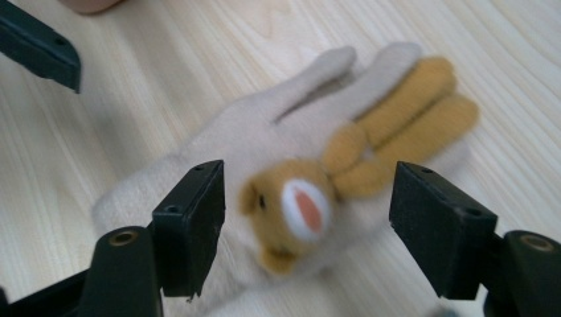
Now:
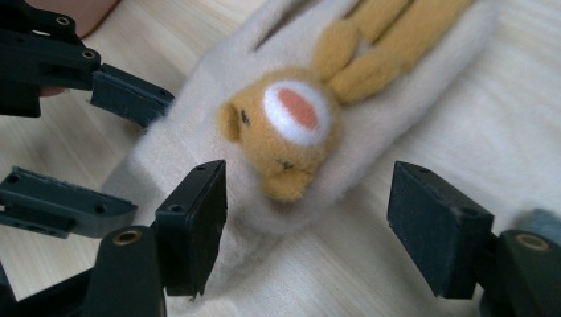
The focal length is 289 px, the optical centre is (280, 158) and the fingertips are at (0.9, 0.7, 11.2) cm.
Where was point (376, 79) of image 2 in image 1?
[370, 190]
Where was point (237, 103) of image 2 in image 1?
[258, 187]
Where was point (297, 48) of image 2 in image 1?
[313, 134]
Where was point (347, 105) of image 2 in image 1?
[342, 200]
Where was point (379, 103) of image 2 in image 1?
[364, 201]
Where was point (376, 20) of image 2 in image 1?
[381, 130]
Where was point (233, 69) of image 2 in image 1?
[254, 135]
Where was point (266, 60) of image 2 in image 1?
[285, 138]
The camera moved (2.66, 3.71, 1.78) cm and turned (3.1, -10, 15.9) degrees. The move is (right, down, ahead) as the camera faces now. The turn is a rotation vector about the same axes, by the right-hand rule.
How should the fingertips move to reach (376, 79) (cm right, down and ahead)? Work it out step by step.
Same point in image 1: (370, 190)
Lens distortion: small
With the camera's turn undone = (370, 190) rotated by (-3.1, 10, -15.9) degrees = (437, 173)
Disparity in y = 173 - 79 = 94 px
Pixels from centre = 173 - 158 = 15 px
Depth = (focal length * move down - pixels from centre * move ahead) / disparity = (289 * 3.71 - 15 * 1.78) / 94 = (1072.19 - 26.7) / 94 = 1045.49 / 94 = 11.1 cm
Right of the camera = (x - centre x) * depth / focal length = (376 - 280) * 11.1 / 289 = 3.7 cm
Down from the camera = (y - centre y) * depth / focal length = (79 - 158) * 11.1 / 289 = -3.0 cm
From the fingertips = (right, down, depth) - fingertips = (3.7, -3.0, 11.1) - (0.9, 0.7, 11.2) = (2.8, -3.7, -0.1) cm
Would the fingertips close on that exact spot? no
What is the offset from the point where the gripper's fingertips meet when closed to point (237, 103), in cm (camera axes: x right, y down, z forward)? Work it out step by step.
Same point in image 1: (258, 187)
Lens distortion: small
With the camera's turn undone = (258, 187) rotated by (-3.1, 10, -15.9) degrees = (319, 201)
Disparity in y = 201 - 103 = 98 px
Pixels from centre = 201 - 158 = 43 px
Depth = (focal length * move down - pixels from centre * move ahead) / disparity = (289 * 3.71 - 43 * 1.78) / 98 = (1072.19 - 76.54) / 98 = 995.65 / 98 = 10.2 cm
Right of the camera = (x - centre x) * depth / focal length = (237 - 280) * 10.2 / 289 = -1.5 cm
Down from the camera = (y - centre y) * depth / focal length = (103 - 158) * 10.2 / 289 = -1.9 cm
From the fingertips = (right, down, depth) - fingertips = (-1.5, -1.9, 10.2) - (0.9, 0.7, 11.2) = (-2.4, -2.6, -1.0) cm
Would the fingertips close on that exact spot? no
